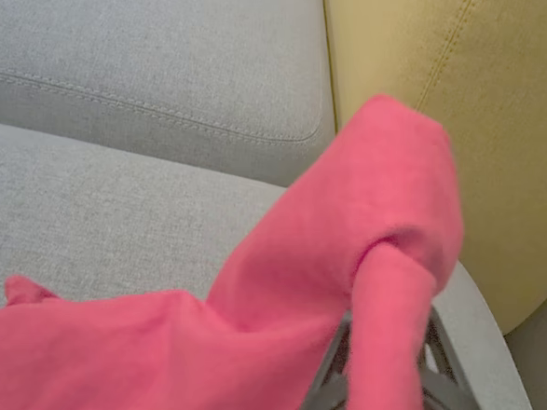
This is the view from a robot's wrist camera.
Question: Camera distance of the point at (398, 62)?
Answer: 42.9 centimeters

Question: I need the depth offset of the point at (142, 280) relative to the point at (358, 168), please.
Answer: 13.9 centimeters

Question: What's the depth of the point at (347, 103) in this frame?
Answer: 54.5 centimeters

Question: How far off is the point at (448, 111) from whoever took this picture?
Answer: 39.1 centimeters

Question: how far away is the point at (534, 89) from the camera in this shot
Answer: 36.0 centimeters

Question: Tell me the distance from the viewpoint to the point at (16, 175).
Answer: 29.0 centimeters

